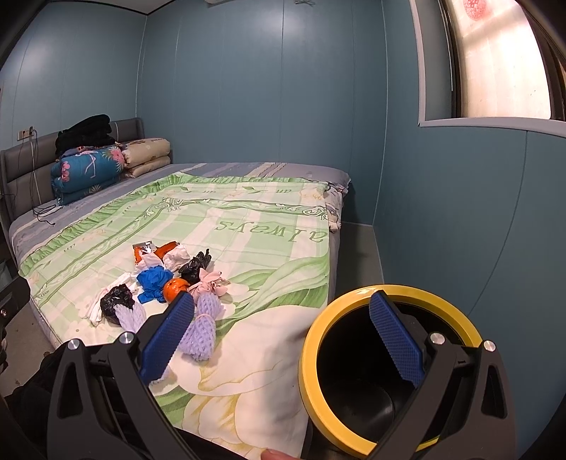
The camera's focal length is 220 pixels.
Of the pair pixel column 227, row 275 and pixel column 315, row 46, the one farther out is pixel column 315, row 46.
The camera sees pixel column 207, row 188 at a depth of 1.04 m.
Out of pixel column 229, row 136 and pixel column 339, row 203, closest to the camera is pixel column 339, row 203.
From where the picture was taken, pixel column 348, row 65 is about 1.31 m away.
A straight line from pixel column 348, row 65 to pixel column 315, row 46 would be 0.32 m long.
